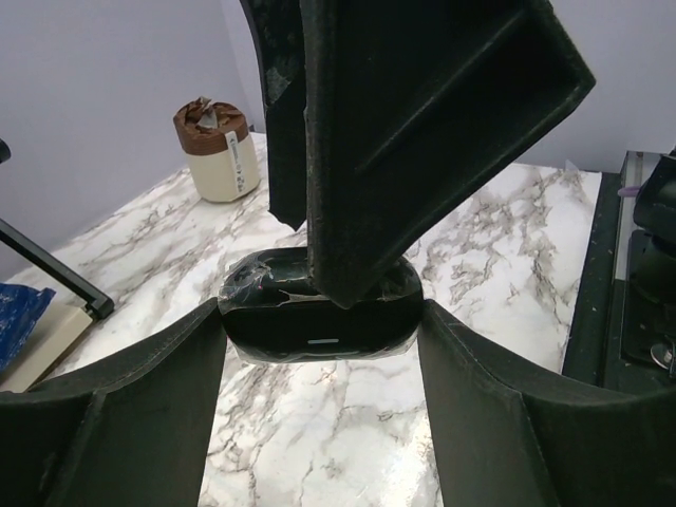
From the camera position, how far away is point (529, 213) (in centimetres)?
54.8

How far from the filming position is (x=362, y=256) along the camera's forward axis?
0.107 m

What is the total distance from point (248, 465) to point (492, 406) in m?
0.315

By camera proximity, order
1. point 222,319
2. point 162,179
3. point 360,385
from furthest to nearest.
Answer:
point 162,179, point 360,385, point 222,319

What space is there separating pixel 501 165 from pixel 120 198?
2.508 ft

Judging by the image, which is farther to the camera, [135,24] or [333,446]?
[135,24]

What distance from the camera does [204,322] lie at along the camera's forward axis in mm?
119

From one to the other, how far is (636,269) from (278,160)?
0.424 meters

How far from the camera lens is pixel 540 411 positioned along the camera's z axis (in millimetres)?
60

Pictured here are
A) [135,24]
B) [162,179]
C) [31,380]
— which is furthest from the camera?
[162,179]

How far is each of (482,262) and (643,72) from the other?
35.5cm

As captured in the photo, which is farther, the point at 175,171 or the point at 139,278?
the point at 175,171

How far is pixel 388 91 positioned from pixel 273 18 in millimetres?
85

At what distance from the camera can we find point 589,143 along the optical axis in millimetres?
633

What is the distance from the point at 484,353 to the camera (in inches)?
3.65

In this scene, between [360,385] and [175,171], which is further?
[175,171]

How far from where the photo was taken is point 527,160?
2.269 feet

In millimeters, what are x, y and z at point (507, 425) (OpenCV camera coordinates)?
(28, 28, 68)

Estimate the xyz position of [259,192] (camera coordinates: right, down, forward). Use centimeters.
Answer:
(-13.6, -11.0, 69.1)

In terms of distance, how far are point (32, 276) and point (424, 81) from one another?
2.256 feet

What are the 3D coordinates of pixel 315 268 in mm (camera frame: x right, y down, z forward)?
(-7, 3, 108)

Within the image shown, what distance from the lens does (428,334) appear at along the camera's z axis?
126mm

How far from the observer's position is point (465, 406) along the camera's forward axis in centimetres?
9.1
